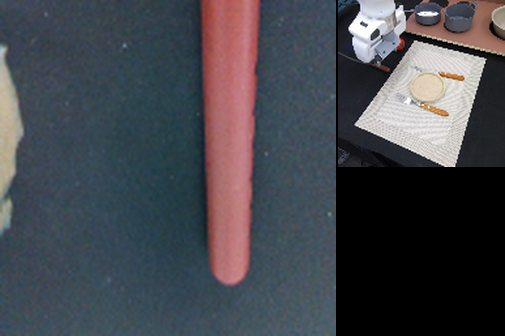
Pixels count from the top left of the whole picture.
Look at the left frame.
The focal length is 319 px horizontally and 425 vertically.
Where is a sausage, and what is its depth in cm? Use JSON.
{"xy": [229, 132], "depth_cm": 11.7}
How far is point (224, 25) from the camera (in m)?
0.103
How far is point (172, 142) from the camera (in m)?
0.136
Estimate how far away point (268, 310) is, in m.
0.173
